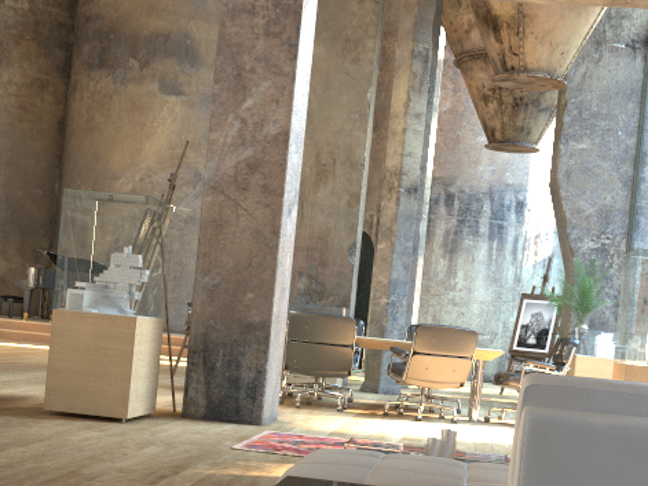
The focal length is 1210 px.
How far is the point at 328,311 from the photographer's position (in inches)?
1543

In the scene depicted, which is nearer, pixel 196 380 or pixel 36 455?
pixel 36 455

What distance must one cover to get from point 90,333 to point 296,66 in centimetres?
253

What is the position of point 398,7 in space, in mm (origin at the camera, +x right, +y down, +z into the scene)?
(1376, -4364, 23050)

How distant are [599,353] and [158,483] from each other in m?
21.3

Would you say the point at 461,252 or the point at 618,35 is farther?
the point at 461,252

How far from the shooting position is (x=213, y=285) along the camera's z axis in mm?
8988

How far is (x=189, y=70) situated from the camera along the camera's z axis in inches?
908

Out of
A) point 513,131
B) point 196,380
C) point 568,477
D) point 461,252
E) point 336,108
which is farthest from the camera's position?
point 461,252

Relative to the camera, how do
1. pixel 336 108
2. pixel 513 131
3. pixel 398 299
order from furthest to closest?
pixel 513 131 → pixel 336 108 → pixel 398 299

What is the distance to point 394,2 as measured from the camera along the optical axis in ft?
75.9

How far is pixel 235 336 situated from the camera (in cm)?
893

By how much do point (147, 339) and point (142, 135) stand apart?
1504cm

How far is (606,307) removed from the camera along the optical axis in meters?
15.0

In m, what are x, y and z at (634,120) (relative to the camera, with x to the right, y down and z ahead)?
(3.80, -1.48, 15.09)

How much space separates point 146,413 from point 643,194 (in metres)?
18.4

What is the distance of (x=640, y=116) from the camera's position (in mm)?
15086

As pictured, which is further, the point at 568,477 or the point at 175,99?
the point at 175,99

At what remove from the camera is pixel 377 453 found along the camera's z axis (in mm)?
4216

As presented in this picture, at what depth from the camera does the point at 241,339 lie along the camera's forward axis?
351 inches

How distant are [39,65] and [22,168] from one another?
6.92 feet

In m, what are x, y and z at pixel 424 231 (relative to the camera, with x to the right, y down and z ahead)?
(1.62, -0.17, 19.76)

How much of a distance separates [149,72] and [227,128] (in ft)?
47.5
